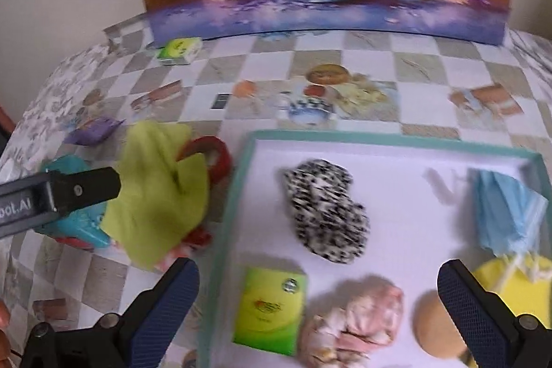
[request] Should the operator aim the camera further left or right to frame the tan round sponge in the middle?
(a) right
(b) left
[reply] a
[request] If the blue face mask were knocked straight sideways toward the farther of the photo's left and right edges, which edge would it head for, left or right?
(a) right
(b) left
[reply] b
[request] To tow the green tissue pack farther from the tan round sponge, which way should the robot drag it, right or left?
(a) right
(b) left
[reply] b
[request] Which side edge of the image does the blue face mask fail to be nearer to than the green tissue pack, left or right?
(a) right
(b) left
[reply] b
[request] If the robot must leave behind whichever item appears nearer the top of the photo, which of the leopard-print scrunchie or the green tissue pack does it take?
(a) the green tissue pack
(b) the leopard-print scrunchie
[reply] a
